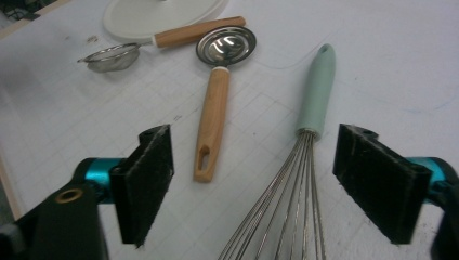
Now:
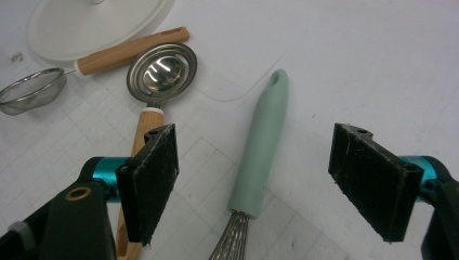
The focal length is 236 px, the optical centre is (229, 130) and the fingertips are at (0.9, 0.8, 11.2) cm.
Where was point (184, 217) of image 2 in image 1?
[251, 148]
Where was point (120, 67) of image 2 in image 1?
[185, 45]
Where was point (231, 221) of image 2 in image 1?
[295, 146]
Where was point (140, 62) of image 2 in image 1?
[206, 38]
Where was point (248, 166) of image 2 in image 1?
[310, 102]
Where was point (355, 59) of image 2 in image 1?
[388, 40]
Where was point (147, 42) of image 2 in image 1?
[212, 25]
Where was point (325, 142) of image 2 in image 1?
[367, 96]
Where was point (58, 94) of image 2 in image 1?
[132, 63]
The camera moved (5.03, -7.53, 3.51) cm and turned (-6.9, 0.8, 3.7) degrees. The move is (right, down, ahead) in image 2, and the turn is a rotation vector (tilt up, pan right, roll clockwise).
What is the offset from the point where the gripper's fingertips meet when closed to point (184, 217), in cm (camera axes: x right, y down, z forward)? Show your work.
Match in image 1: (251, 148)
Lens distortion: small
Corrected for the turn = (251, 148) rotated by (6.9, -0.8, -3.7) degrees = (248, 118)
Disparity in y = 118 - 217 = -99 px
Pixels from centre = 118 - 130 = -12 px
Depth = (focal length * move down - pixels from centre * move ahead) / disparity = (236 * (-7.53) - (-12) * 3.51) / (-99) = (-1777.08 - (-42.12)) / (-99) = -1734.96 / (-99) = 17.5 cm
Right of the camera = (x - centre x) * depth / focal length = (184 - 229) * 17.5 / 236 = -3.3 cm
Down from the camera = (y - centre y) * depth / focal length = (217 - 130) * 17.5 / 236 = 6.5 cm
Offset = (right, down, depth) - fingertips = (-3.3, 6.5, 17.5) - (0.9, 0.8, 11.2) = (-4.2, 5.7, 6.3) cm
Between the fingers? no
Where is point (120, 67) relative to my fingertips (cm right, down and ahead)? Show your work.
Match in image 1: (185, 45)
Lens distortion: small
Corrected for the turn = (185, 45) rotated by (6.9, -0.8, -3.7) degrees = (173, 14)
Disparity in x = 173 - 120 = 53 px
Pixels from centre = 173 - 229 = -56 px
Depth = (focal length * move right - pixels from centre * move ahead) / disparity = (236 * 5.03 - (-56) * 3.51) / 53 = (1187.08 - (-196.56)) / 53 = 1383.64 / 53 = 26.1 cm
Right of the camera = (x - centre x) * depth / focal length = (120 - 229) * 26.1 / 236 = -12.1 cm
Down from the camera = (y - centre y) * depth / focal length = (67 - 130) * 26.1 / 236 = -7.0 cm
Offset = (right, down, depth) - fingertips = (-12.1, -7.0, 26.1) - (0.9, 0.8, 11.2) = (-13.0, -7.8, 14.9) cm
Between the fingers? no
